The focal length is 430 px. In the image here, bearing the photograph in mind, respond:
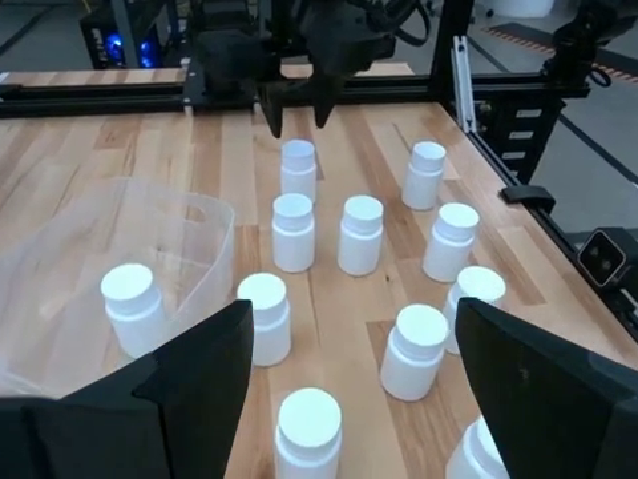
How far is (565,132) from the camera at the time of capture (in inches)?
101.57

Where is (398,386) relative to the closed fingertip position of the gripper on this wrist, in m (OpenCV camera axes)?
(0.048, 0.088, 0.207)

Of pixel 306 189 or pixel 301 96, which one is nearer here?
pixel 306 189

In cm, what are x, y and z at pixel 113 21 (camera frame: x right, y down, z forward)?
(-118.8, -125.7, 248.5)

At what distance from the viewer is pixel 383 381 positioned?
331 mm

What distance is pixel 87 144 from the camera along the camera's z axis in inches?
23.82

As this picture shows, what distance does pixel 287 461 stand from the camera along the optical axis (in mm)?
245

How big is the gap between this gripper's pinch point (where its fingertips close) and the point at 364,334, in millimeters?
270

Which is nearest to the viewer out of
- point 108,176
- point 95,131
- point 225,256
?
point 225,256

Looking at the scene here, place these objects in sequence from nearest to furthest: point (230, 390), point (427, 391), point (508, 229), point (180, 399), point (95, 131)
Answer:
point (180, 399) < point (230, 390) < point (427, 391) < point (508, 229) < point (95, 131)

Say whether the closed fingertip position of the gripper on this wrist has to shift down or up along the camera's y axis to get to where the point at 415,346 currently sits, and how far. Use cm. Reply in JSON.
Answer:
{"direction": "down", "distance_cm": 5.1}

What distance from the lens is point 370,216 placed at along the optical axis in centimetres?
38.3

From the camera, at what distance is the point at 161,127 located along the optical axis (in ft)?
2.135

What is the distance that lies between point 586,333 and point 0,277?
540 mm

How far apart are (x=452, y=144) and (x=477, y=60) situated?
3037 millimetres

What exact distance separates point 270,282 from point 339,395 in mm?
102

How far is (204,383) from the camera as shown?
0.072 metres

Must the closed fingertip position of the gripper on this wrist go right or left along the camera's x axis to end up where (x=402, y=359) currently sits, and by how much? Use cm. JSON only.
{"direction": "right", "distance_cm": 4.7}

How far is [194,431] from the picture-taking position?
0.069 metres

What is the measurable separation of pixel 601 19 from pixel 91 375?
2.750 ft

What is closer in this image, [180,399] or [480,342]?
[180,399]

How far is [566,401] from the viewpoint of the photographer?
6.6 cm

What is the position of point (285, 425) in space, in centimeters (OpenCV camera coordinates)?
(-1.9, 10.3, 23.7)

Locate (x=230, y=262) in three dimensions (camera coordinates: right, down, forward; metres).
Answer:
(-0.079, 0.021, 0.384)

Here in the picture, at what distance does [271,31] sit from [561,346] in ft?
1.231

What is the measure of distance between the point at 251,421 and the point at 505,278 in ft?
0.910
